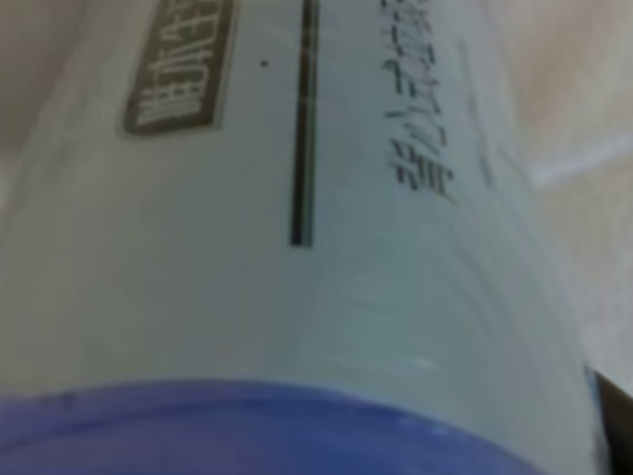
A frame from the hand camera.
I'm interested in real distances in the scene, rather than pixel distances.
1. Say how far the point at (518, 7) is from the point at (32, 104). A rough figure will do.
About 9 cm
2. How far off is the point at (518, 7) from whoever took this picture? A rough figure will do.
About 18 cm
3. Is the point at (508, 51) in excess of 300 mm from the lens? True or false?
False
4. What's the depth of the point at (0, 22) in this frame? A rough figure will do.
About 17 cm
